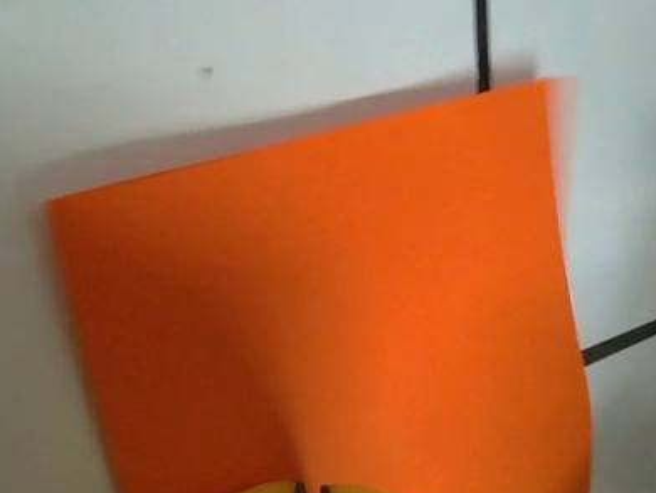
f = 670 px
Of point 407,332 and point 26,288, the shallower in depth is point 26,288.
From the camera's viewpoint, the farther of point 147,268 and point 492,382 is point 492,382.
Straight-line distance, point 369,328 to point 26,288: 5 cm.
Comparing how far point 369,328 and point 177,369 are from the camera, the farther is point 369,328.
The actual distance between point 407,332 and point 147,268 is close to 5 cm.
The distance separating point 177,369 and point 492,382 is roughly 6 cm.
